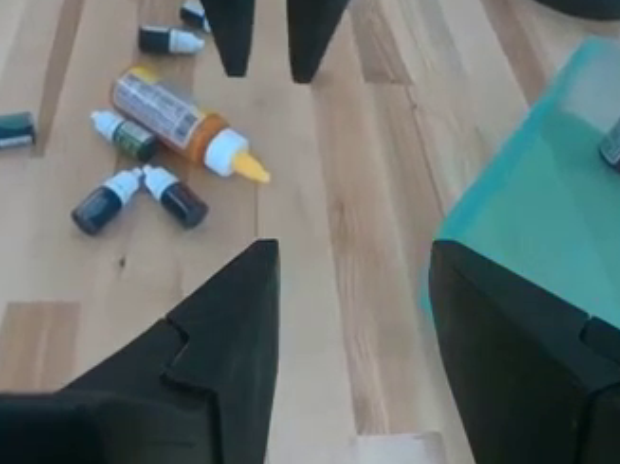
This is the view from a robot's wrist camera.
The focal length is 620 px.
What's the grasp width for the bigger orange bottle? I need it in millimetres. 28 mm
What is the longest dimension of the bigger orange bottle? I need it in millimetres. 119 mm
